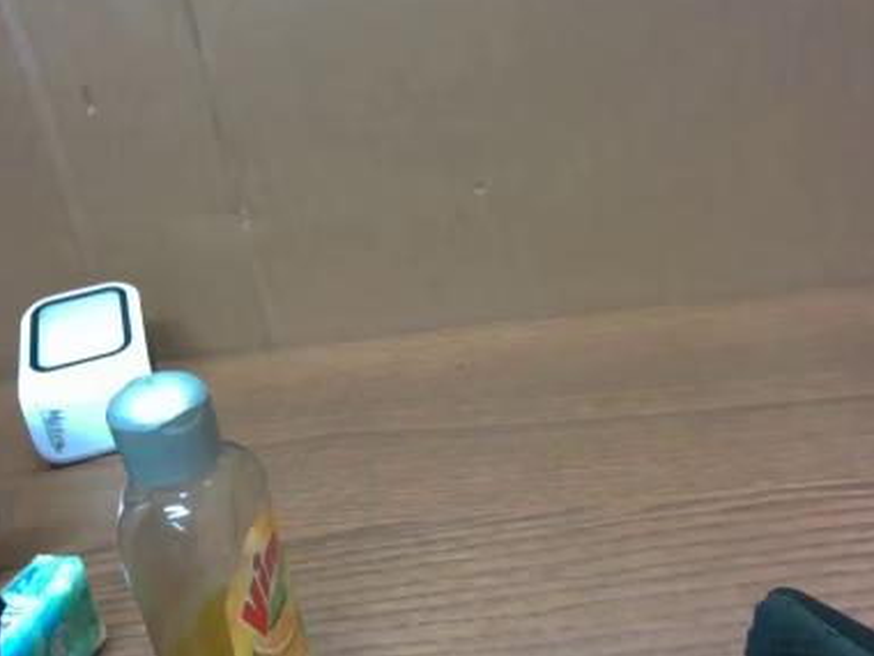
The planar move that aligns the end effector with the teal packet near (49, 638) is 15.0 cm left and 17.6 cm down.
Counting only the direction the gripper points, the teal packet near (49, 638) is ahead of the jaw tips by 16.7 cm.
The picture puts the yellow bottle near (198, 525) at a depth of 22.8 cm.
The off-center distance of the yellow bottle near (198, 525) from the gripper centerline is 6.0 cm left.
